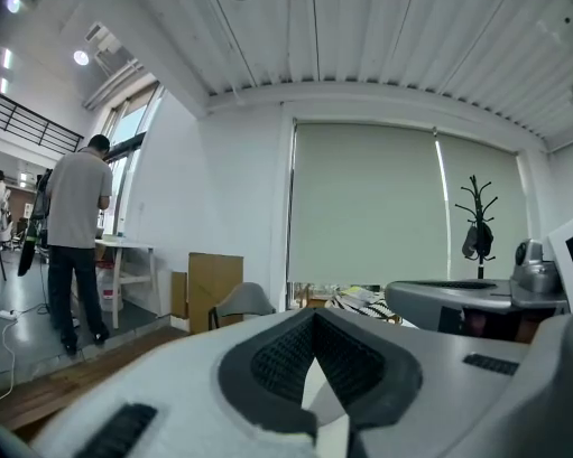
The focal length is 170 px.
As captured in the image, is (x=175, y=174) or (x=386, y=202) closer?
(x=386, y=202)

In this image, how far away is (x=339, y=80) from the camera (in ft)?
4.730

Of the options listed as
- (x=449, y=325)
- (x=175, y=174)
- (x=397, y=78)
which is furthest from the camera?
(x=175, y=174)

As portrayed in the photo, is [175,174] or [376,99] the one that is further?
[175,174]

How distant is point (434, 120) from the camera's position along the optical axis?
4.264ft

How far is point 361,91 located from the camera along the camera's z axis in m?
1.407

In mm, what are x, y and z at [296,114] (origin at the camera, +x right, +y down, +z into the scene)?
(80, -1268, 1666)

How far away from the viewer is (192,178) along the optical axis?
1818mm

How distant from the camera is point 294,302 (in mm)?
1697

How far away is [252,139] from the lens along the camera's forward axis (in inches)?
67.58

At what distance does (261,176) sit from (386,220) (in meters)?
1.302

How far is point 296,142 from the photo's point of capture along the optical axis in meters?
1.779

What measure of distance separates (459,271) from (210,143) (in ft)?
10.281

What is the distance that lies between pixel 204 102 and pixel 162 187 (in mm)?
1188

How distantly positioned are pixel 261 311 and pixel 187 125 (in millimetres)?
2449

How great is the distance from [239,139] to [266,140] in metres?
0.324

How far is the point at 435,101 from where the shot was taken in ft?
3.946

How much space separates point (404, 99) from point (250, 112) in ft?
5.779

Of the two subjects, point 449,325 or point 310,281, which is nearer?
point 449,325

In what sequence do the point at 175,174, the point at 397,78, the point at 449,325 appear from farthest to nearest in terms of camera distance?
the point at 175,174
the point at 397,78
the point at 449,325

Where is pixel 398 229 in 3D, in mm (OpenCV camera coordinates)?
(1091, 3, 1437)

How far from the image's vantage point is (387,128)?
5.098 ft

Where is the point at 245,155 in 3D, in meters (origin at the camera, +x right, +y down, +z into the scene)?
(-0.451, -0.775, 1.708)
